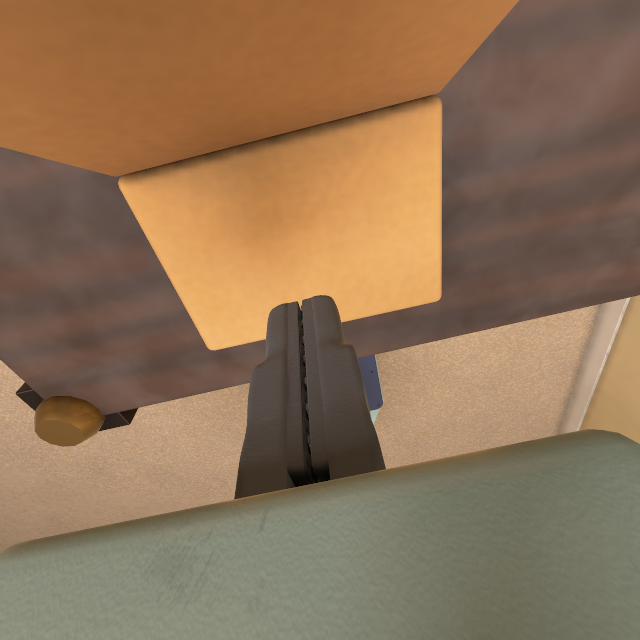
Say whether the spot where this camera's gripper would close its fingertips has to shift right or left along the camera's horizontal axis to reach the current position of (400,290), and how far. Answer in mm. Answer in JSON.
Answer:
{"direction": "right", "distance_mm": 51}

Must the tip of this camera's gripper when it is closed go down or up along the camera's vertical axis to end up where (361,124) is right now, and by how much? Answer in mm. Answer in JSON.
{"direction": "up", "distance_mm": 64}

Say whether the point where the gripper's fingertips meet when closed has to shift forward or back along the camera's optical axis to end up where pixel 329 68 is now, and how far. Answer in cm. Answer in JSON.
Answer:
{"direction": "back", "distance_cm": 4.8}

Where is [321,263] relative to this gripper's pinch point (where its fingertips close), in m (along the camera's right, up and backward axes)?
(0.008, 0.014, -0.031)

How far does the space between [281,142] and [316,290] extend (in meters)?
0.071

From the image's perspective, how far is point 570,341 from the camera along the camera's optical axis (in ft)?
4.512

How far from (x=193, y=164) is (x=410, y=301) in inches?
4.95

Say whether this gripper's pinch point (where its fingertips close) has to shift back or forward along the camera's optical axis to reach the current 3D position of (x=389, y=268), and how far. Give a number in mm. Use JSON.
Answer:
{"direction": "forward", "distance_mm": 35}

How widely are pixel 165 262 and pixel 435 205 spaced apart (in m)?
0.132

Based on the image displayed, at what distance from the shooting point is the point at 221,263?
0.161 meters

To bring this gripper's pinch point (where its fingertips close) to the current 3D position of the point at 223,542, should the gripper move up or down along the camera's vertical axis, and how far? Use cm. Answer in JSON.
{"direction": "down", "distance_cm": 4.1}

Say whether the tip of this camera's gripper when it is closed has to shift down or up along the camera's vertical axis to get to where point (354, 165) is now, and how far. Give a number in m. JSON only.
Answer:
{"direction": "up", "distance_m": 0.052}

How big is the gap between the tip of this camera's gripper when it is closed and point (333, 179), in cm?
4.9

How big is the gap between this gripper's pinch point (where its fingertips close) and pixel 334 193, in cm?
4.6

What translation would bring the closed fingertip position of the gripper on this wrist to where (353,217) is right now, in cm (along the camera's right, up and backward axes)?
(2.3, 3.3, -1.9)

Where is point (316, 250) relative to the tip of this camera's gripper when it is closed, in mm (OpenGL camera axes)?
(5, 20, -27)

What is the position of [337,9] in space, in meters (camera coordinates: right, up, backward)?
(0.003, 0.060, -0.063)

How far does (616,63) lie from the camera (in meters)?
0.167

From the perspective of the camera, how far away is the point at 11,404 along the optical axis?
133.6cm

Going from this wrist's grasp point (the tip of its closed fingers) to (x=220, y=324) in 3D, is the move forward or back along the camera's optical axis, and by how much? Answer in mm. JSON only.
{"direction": "forward", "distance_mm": 47}
